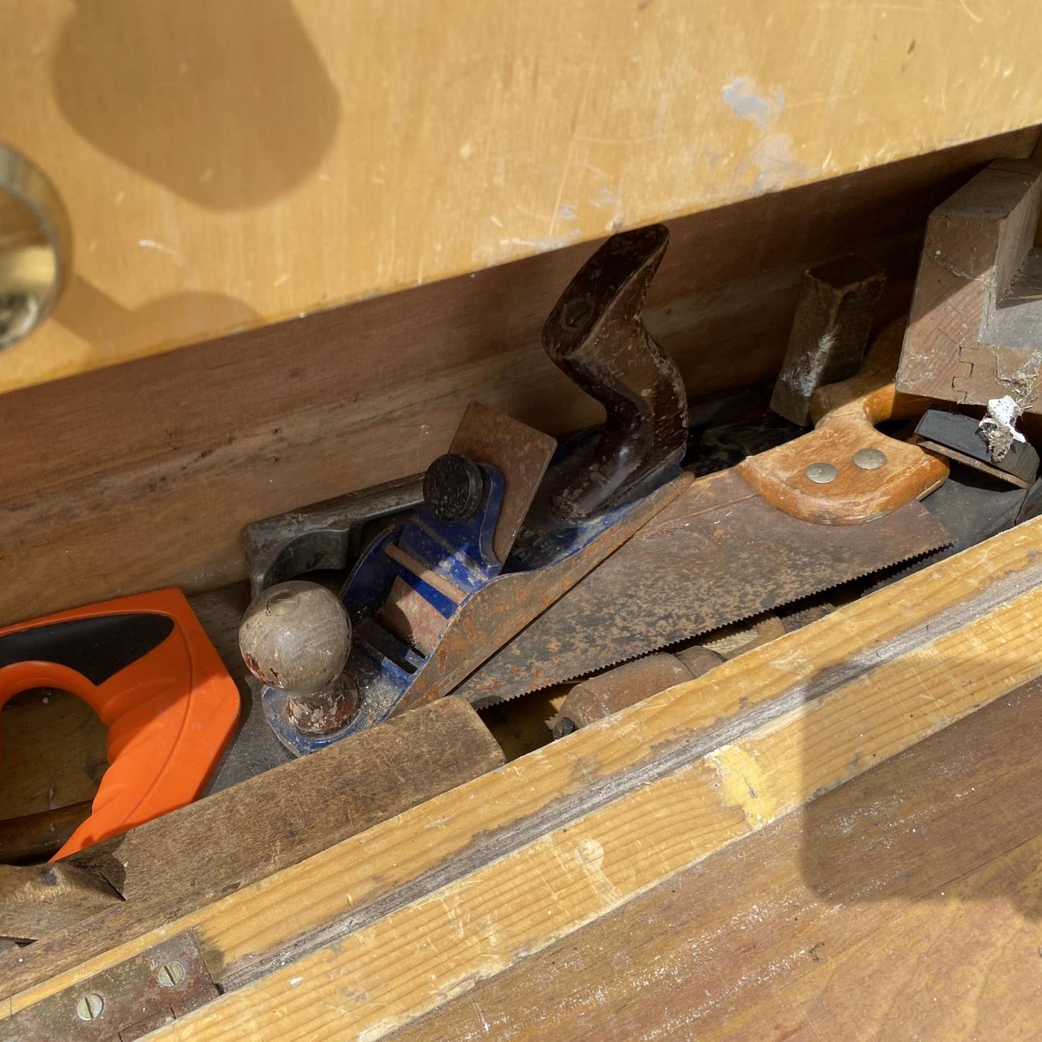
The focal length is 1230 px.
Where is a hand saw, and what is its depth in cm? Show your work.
Location: (745, 539)
Edge pixels: (466, 697), (925, 406)
Size in the image = √((925 - 466)² + (697 - 406)²) = 543 px
Physical size ≈ 23.1 cm
Depth = focal length · physical size / size in the image = 1230 · 23.1 / 543 = 52.3 cm
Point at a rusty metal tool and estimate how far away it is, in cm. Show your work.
Location: (487, 525)
Edge pixels: (283, 742), (666, 234)
Size in the image = √((666 - 283)² + (742 - 234)²) = 636 px
Physical size ≈ 25.6 cm
Depth = focal length · physical size / size in the image = 1230 · 25.6 / 636 = 49.5 cm
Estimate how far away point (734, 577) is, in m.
0.512
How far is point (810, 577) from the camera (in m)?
0.514
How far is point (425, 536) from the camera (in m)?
0.506
